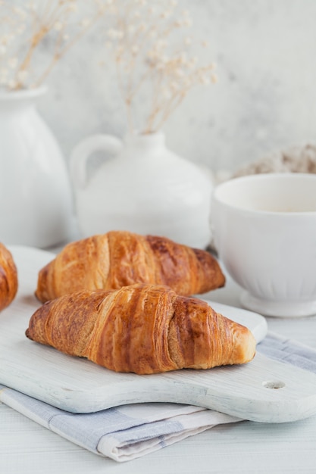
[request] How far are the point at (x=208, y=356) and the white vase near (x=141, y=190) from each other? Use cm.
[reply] 25.1
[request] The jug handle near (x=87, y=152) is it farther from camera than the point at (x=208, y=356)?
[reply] Yes.
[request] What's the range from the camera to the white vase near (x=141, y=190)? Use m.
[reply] 0.898
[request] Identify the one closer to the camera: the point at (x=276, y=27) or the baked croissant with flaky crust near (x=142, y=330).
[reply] baked croissant with flaky crust near (x=142, y=330)
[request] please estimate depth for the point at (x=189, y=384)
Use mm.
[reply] 675
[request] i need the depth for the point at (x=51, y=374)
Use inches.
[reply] 27.2
